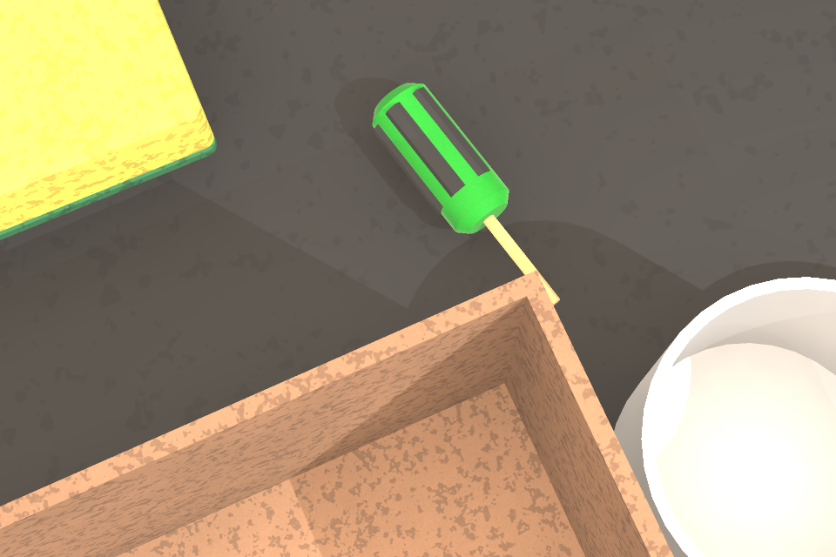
Depth-wise, the point at column 333, row 471 exceeds the point at column 134, row 516 by 57 mm.
The distance from the camera to the screwdriver at column 446, row 165 comes out to 435 mm.
Depth comparison of the point at column 30, row 513 and the point at column 697, row 65: the farther is the point at column 697, row 65.
The depth of the point at column 814, row 249 is 450 mm.
